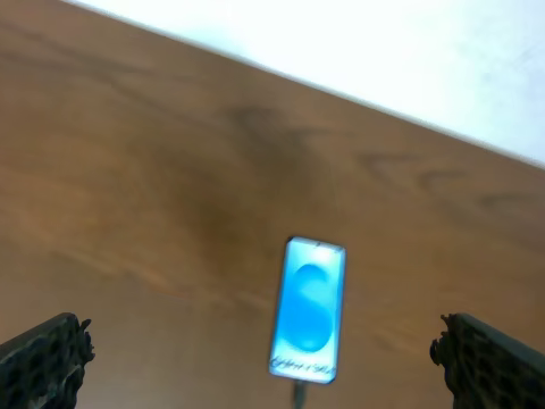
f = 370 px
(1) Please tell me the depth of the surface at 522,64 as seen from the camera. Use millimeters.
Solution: Somewhere near 477 mm.
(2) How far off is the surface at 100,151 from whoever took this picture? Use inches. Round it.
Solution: Around 18 in.
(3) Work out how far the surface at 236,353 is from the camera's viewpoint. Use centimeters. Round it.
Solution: 40 cm, roughly.
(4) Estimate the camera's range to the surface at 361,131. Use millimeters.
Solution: The depth is 565 mm.
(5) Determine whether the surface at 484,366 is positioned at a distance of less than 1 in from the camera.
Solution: No
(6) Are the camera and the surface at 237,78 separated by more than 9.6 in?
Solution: Yes
